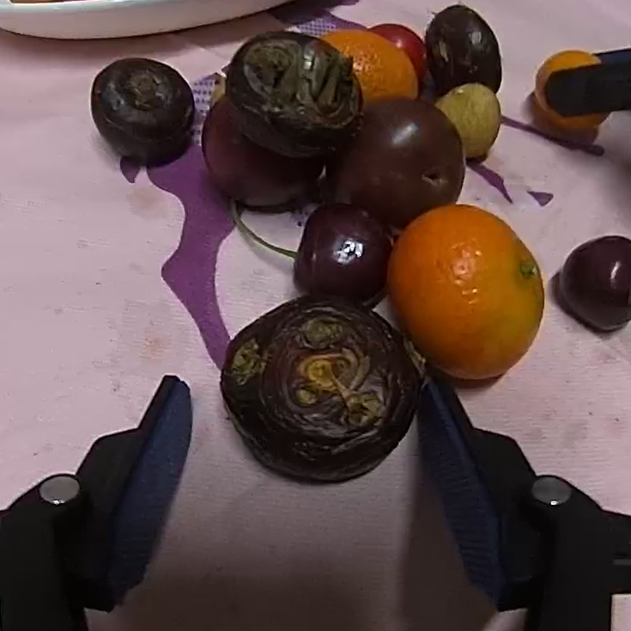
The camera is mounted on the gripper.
<question>Would nudging the dark round fruit near 141,102 rightward in the camera's view give it more room from the dark wrinkled fruit near 318,381?</question>
<answer>no</answer>
<question>If the dark round fruit near 141,102 were pushed to the left in the image, would it end up nearer the photo's centre?</question>
<answer>no</answer>
<question>If the two objects were slid sideways until they lined up along the camera's line of sight, which would block the other from view, the dark round fruit near 141,102 or the dark wrinkled fruit near 318,381?</question>
<answer>the dark wrinkled fruit</answer>
<question>If a photographer sorted just the dark wrinkled fruit near 318,381 and the dark round fruit near 141,102 into near and far layers, would the dark wrinkled fruit near 318,381 go in the foreground or the background?</question>
<answer>the foreground</answer>
